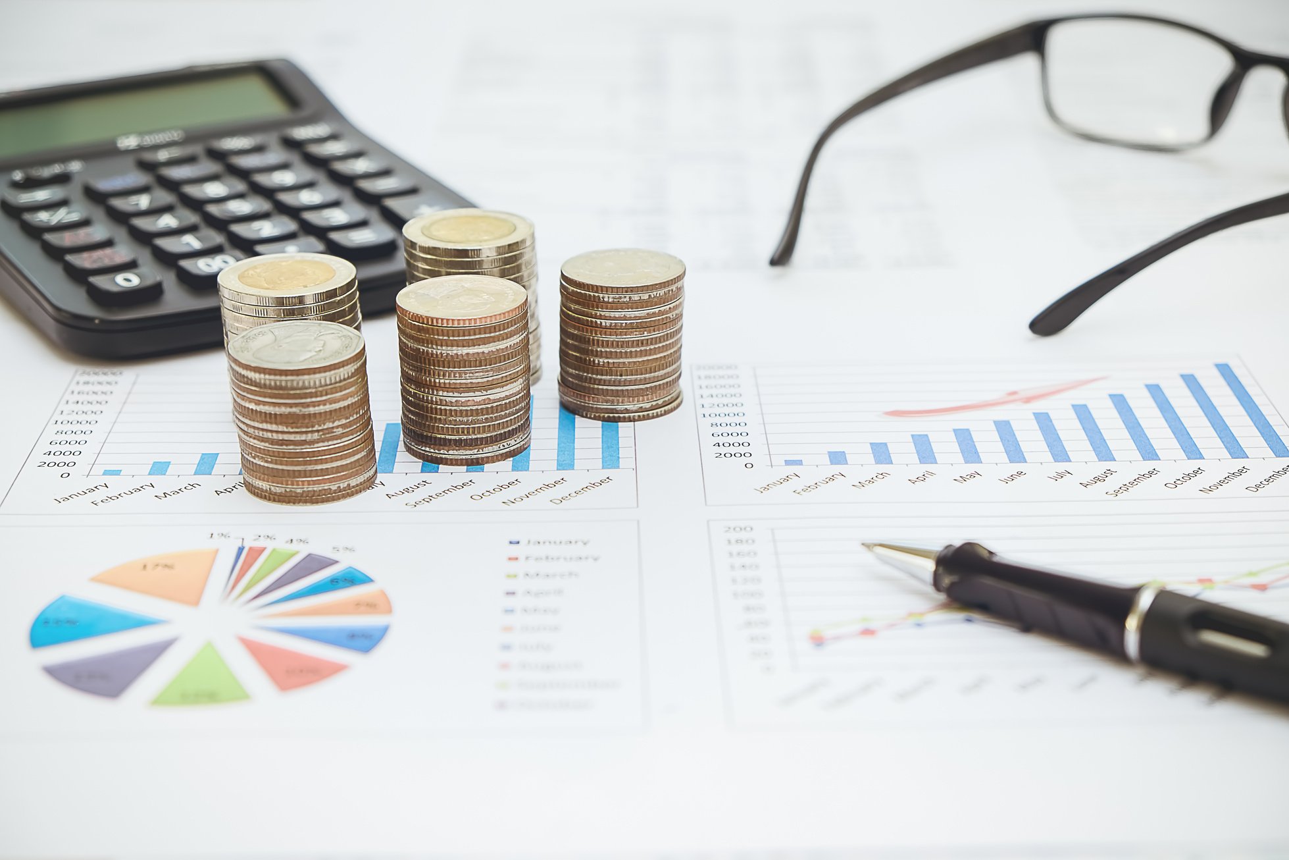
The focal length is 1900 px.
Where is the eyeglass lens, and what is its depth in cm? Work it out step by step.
Location: (1133, 80)
Opposite edges: (1043, 68), (1216, 91)
Size in the image = √((1216 - 1043)² + (91 - 68)²) = 175 px
Actual size ≈ 4.8 cm
Depth = focal length × actual size / size in the image = 1900 × 4.8 / 175 = 52.1 cm
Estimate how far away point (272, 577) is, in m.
0.305
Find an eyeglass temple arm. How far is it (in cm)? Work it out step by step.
Location: (899, 88)
Opposite edges: (770, 258), (1040, 21)
Size in the image = √((1040 - 770)² + (258 - 21)²) = 359 px
Actual size ≈ 9.0 cm
Depth = focal length × actual size / size in the image = 1900 × 9.0 / 359 = 47.6 cm
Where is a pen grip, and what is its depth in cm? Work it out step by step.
Location: (1037, 597)
Opposite edges: (939, 566), (1122, 625)
Size in the image = √((1122 - 939)² + (625 - 566)²) = 192 px
Actual size ≈ 2.9 cm
Depth = focal length × actual size / size in the image = 1900 × 2.9 / 192 = 28.7 cm
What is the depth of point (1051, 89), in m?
0.511
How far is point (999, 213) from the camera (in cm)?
43.8
